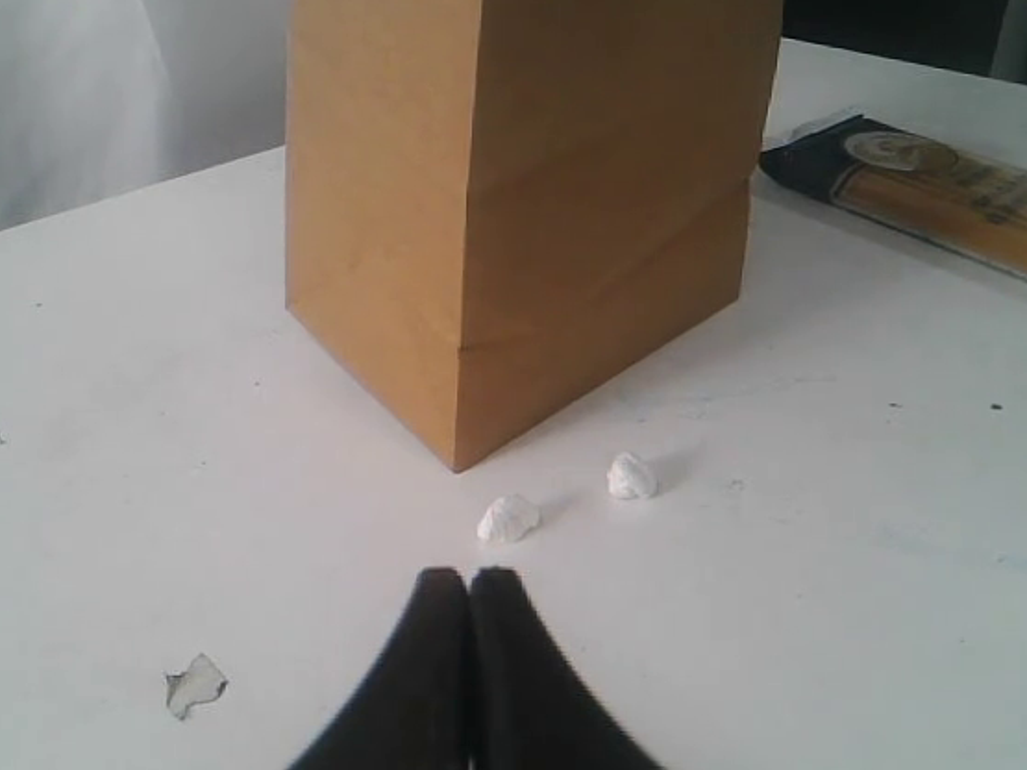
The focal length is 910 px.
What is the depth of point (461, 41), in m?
0.30
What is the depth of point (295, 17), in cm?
38.3
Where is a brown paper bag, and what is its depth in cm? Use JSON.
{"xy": [520, 163], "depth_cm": 34.2}
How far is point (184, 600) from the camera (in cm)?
36.0
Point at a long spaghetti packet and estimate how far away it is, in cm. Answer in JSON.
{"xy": [977, 206], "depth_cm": 53.5}
